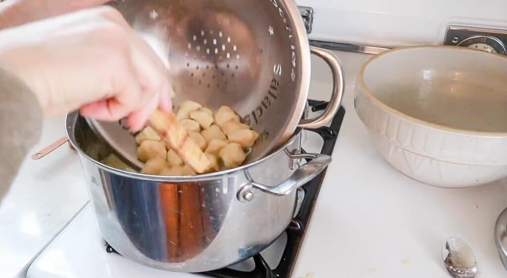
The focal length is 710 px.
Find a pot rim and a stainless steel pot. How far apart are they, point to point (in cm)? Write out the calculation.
Pot rim: pixel (165, 178), depth ≈ 77.2 cm
Stainless steel pot: pixel (195, 206), depth ≈ 80.3 cm
Gap in the image plane ≈ 4.5 cm
Depth gap = 80.3 − 77.2 = 3.1 cm
Total distance = √(gap in the image plane² + depth gap²) = √(4.5² + 3.1²) = 5.5 cm
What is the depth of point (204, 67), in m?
1.108
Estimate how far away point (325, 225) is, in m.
0.946
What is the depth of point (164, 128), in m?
0.829
